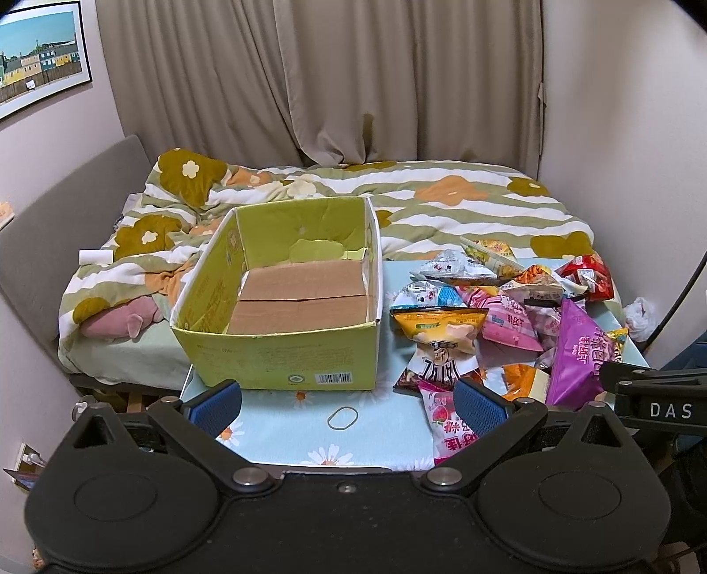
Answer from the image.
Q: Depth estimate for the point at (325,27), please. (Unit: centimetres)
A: 108.9 centimetres
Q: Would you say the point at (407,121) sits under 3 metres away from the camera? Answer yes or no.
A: yes
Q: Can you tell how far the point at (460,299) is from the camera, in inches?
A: 16.5 inches
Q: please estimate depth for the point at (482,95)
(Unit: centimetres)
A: 127.2 centimetres
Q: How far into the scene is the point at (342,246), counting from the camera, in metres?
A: 0.607 metres
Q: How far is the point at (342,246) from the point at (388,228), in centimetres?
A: 44.9 centimetres
